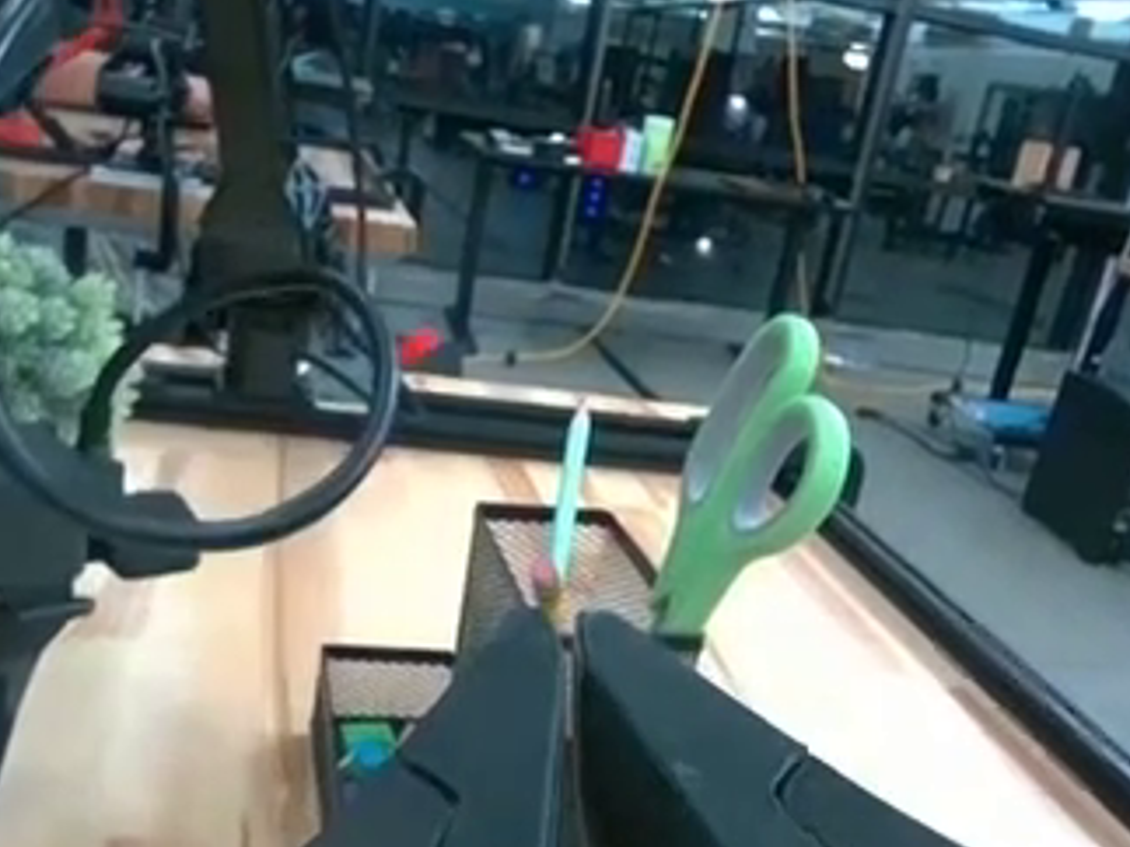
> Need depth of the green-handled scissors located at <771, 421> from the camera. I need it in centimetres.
Approx. 30.9 centimetres
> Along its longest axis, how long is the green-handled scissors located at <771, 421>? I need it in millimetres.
Approx. 87 millimetres
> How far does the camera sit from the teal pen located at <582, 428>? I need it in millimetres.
Approx. 411 millimetres
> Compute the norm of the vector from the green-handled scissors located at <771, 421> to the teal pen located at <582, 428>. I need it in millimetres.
Approx. 110 millimetres
